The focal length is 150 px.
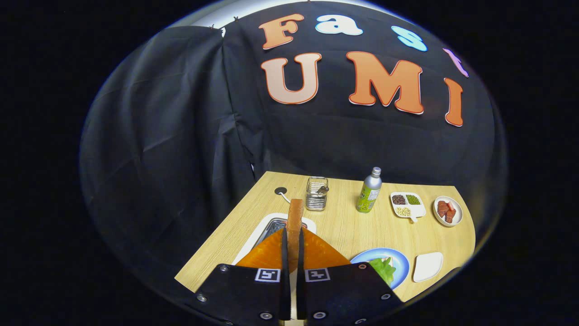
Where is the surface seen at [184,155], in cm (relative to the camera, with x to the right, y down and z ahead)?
(-50.2, -7.2, 55.2)

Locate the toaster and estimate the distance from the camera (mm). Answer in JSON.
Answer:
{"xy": [271, 226], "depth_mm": 285}

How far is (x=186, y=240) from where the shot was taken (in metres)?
0.56

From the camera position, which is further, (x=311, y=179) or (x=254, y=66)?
(x=254, y=66)

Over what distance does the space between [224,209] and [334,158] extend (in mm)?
750

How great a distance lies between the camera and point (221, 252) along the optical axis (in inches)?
13.77

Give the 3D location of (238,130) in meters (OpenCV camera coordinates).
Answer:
(-0.330, -0.265, 0.822)

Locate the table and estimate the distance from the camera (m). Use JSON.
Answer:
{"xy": [344, 226], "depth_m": 0.438}

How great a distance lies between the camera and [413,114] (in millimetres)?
466

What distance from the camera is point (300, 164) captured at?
34.81 inches

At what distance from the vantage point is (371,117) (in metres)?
0.57

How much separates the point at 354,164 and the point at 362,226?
0.41 metres

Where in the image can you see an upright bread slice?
(295,215)

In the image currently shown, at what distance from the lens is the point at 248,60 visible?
594 millimetres

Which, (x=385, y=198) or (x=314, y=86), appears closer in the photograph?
(x=385, y=198)

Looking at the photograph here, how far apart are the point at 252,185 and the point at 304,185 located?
1.622 ft

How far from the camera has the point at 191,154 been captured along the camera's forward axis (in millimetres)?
586

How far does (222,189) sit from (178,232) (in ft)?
1.33

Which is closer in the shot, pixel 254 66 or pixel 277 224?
pixel 277 224

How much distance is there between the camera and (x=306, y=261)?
8.1cm
